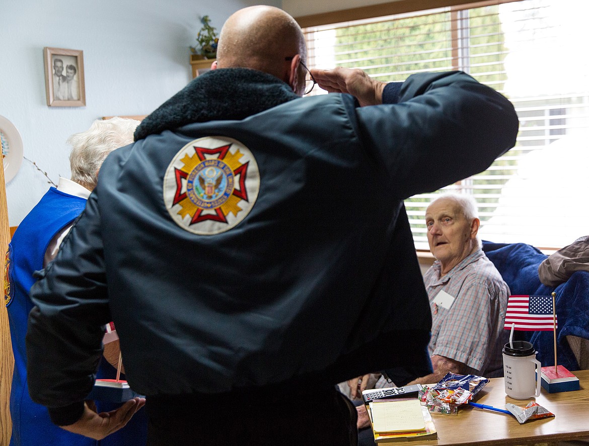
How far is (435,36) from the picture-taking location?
3.81 m

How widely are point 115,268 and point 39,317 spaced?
16 cm

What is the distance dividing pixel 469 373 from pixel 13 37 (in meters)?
2.69

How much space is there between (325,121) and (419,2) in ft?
11.0

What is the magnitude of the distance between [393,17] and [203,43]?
138 centimetres

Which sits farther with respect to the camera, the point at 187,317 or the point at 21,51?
the point at 21,51

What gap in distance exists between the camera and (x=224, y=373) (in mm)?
819

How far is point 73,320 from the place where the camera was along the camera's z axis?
0.89 meters

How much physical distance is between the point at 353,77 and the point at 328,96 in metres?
0.21

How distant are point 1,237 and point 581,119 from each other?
331 cm

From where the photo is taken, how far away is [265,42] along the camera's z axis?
90 cm

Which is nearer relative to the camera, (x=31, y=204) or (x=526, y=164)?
(x=31, y=204)

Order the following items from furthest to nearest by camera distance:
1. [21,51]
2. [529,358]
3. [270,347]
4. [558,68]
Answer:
[558,68], [21,51], [529,358], [270,347]

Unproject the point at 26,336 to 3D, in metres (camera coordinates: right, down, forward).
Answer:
(-0.47, 0.20, 0.94)

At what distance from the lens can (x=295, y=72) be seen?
0.93 metres

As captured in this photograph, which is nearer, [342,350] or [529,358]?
[342,350]

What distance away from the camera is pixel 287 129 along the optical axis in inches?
31.6

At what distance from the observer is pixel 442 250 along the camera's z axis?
2.79 meters

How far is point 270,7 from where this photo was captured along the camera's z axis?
909 millimetres

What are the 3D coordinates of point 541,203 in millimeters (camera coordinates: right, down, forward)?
(1616, -125, 3531)

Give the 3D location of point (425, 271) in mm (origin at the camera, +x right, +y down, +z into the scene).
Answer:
(936, 350, 3867)

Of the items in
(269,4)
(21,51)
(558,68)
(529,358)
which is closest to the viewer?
(529,358)

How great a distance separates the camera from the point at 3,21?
2.62 metres
